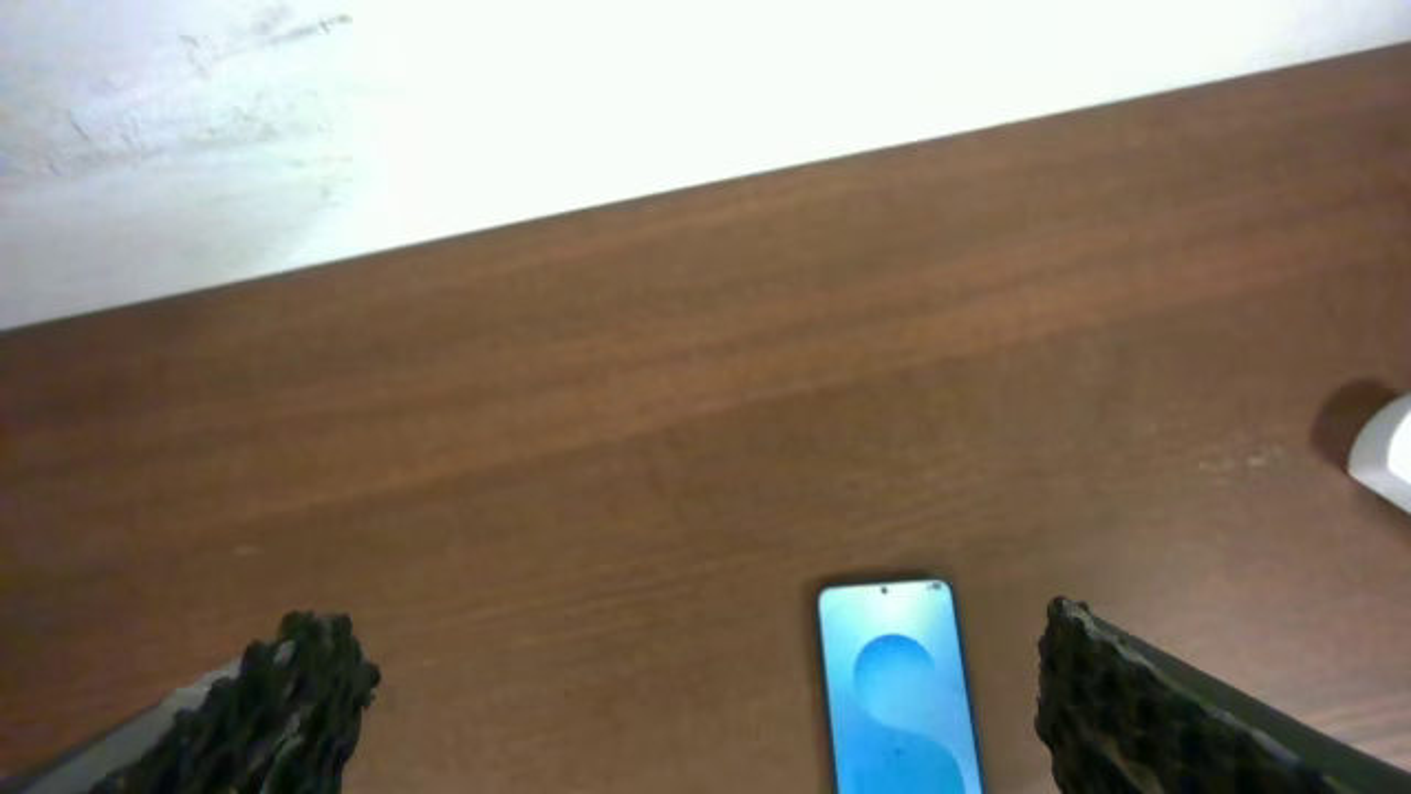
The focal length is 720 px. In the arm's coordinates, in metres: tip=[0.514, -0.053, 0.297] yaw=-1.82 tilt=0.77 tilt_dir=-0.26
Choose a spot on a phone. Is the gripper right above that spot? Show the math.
Phone: at (889, 629)
Going straight down, the gripper lands at: (695, 637)
Offset right in the picture ~ 0.103 m
Offset up in the picture ~ 0.005 m
Picture right, in the arm's axes = (cos(yaw), sin(yaw)) = (cos(-1.82), sin(-1.82)) = (-0.247, -0.969)
Picture up, in the arm's axes = (-sin(yaw), cos(yaw)) = (0.969, -0.247)
Move = offset right * picture right + offset up * picture up = 0.103 * (-0.247, -0.969) + 0.005 * (0.969, -0.247) = (-0.021, -0.101) m
Goal = tip + move = (0.514, -0.053) + (-0.021, -0.101) = (0.493, -0.154) m
Distance to move = sqrt((-0.021)**2 + (-0.101)**2) = 0.103 m
Lined up (within 0.02 m)? 0.103 >= 0.02, so no
